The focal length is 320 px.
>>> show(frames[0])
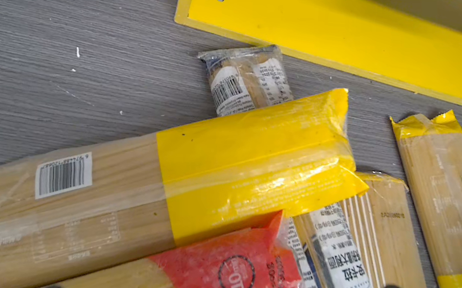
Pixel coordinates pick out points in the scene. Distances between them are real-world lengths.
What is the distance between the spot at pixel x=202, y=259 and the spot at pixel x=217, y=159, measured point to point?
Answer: 6.1 cm
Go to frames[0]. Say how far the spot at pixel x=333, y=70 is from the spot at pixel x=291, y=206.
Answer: 20.4 cm
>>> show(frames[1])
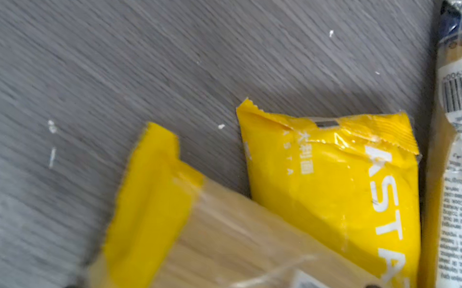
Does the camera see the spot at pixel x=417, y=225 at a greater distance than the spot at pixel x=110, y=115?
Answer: yes
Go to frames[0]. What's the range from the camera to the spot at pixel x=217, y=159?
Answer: 22.4 cm
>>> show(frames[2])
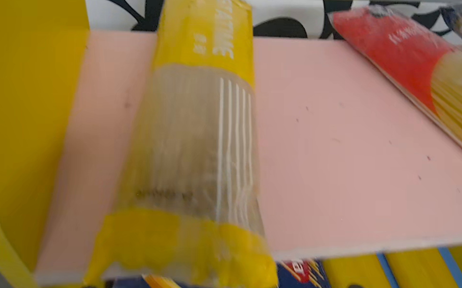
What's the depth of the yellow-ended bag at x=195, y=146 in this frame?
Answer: 17.3 cm
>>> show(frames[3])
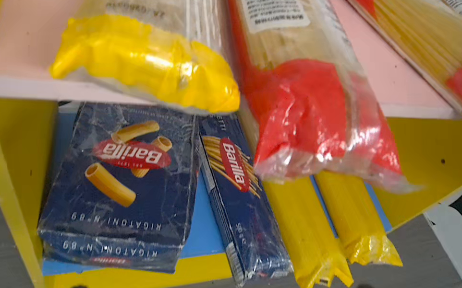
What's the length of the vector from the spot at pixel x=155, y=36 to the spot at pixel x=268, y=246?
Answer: 30.6 cm
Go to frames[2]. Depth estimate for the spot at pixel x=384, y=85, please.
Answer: 29.3 cm
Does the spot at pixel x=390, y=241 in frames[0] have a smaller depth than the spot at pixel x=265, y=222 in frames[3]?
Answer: yes
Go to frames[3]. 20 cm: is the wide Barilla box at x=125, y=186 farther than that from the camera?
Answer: yes
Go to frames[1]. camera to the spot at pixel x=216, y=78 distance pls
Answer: 14.2 cm
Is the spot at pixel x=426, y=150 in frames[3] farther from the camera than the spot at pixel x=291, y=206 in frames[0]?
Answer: yes
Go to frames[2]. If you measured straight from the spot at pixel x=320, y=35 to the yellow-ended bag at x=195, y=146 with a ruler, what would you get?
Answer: 43.3 cm
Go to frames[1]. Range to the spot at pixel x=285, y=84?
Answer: 15.7 cm
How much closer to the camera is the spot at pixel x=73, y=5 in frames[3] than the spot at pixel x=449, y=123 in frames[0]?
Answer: 20.3 cm
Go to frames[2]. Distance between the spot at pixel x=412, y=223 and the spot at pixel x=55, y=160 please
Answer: 21.5 cm
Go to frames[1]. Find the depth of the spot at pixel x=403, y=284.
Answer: 15.8 cm
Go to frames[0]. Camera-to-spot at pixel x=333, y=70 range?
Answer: 37.6 cm
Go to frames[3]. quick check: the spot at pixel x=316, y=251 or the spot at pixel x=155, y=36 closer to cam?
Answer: the spot at pixel x=155, y=36
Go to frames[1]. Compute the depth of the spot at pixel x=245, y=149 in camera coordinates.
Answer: 14.8 cm
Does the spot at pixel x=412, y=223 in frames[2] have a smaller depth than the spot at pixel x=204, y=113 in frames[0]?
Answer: yes
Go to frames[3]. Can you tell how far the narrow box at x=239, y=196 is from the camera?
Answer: 41.0 cm
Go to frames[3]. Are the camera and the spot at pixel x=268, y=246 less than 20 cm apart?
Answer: no
